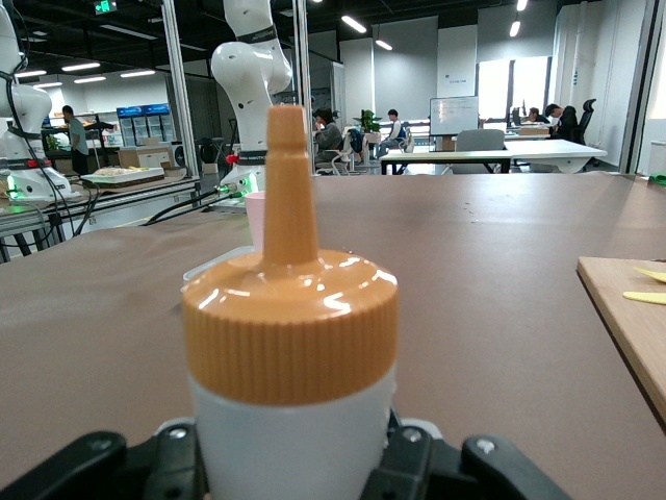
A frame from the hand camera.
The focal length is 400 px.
the sauce at pixel <292, 313> further than 8 inches from cam
(1) No
(2) Yes
(1) No

Give an estimate of the distance between the spot at pixel <373, 419> and the sauce at pixel <292, 313>.
(1) 2.2 inches
(2) 1.4 inches
(3) 5.7 inches
(4) 3.5 inches
(2) 1.4 inches

Please determine whether the spot at pixel <202, 461> is closer to the camera than the spot at pixel <295, 309>.
(1) Yes
(2) No
(2) No

